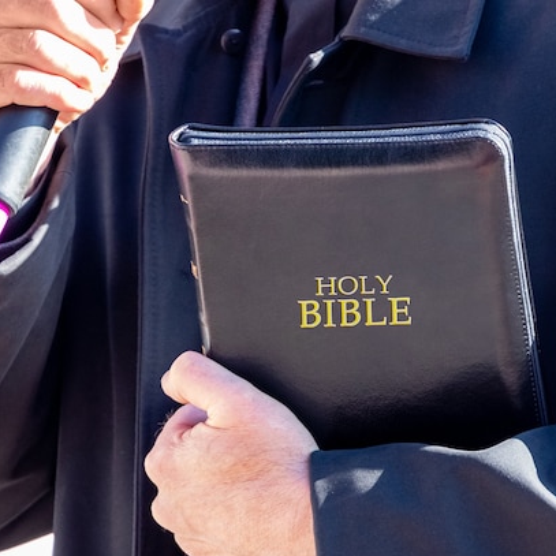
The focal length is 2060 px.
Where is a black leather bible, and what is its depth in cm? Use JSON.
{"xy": [366, 276], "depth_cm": 91.6}
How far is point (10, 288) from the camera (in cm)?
100.8
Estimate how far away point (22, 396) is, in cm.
107.9
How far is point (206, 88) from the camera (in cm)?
109.6
